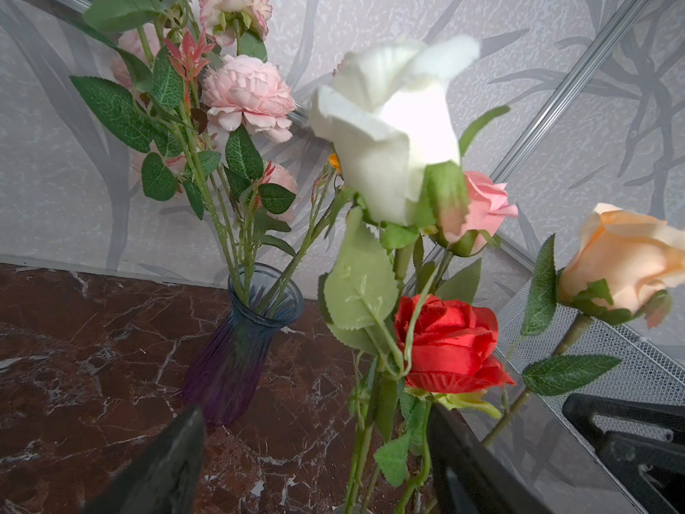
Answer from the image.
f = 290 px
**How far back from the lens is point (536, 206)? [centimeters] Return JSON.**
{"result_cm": 76.7}

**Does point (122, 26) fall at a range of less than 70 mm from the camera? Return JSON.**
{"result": false}

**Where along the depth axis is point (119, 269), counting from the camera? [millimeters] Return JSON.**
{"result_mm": 533}

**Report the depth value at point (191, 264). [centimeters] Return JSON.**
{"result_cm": 59.8}

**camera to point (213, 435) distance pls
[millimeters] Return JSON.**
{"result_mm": 401}

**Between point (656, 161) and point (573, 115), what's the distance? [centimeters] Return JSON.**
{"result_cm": 19.2}

